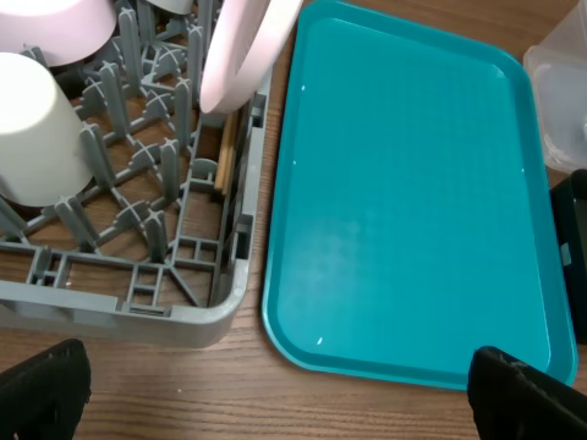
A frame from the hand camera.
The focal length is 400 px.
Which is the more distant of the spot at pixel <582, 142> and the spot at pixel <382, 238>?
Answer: The spot at pixel <582, 142>.
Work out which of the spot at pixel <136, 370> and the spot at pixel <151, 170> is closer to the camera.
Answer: The spot at pixel <136, 370>.
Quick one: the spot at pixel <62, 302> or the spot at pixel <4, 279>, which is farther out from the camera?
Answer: The spot at pixel <4, 279>.
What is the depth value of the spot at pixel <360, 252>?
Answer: About 37.2 cm.
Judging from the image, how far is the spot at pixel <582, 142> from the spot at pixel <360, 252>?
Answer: About 33.5 cm.
